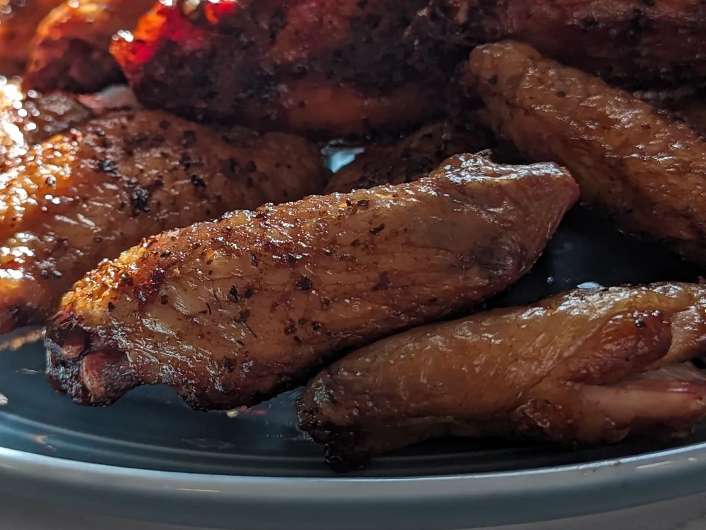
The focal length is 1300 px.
Along the camera's viewing axis, the chicken wing flat at pixel x=301, y=284 is 21.1 centimeters out.
Tip to tip, the chicken wing flat at pixel x=301, y=284 measures about 9.0 centimeters.
